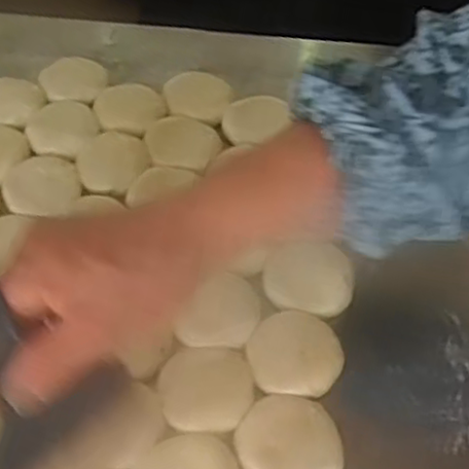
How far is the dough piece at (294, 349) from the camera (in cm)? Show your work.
Endpoints: (245, 353), (344, 354)
Real span ≈ 6.3 cm
Span in pixels = √((344 - 245)² + (354 - 353)²) = 99 px
Focal length ≈ 700 px
Distance = focal length · real span / span in pixels = 700 · 6.3 / 99 = 44.5 cm
